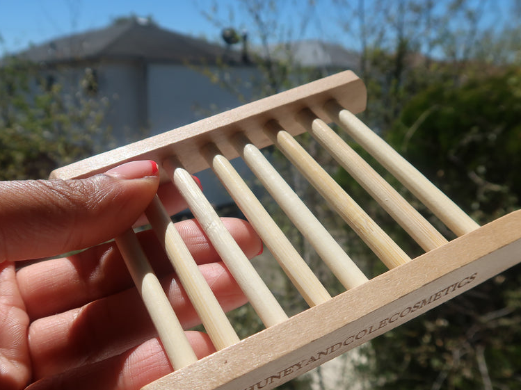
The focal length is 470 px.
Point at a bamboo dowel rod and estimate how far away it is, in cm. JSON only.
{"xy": [227, 245], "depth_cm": 12.5}
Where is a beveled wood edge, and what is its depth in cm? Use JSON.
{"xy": [330, 329], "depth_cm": 10.8}
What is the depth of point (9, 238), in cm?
13.9
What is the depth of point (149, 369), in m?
0.146
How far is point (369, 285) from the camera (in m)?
0.112
